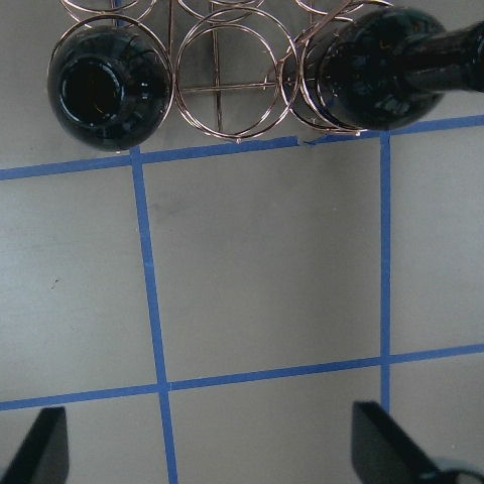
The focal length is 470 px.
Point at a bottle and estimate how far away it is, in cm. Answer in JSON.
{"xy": [110, 80], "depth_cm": 18.0}
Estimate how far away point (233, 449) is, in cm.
51.3
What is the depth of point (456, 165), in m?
0.45
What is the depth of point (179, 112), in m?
0.43
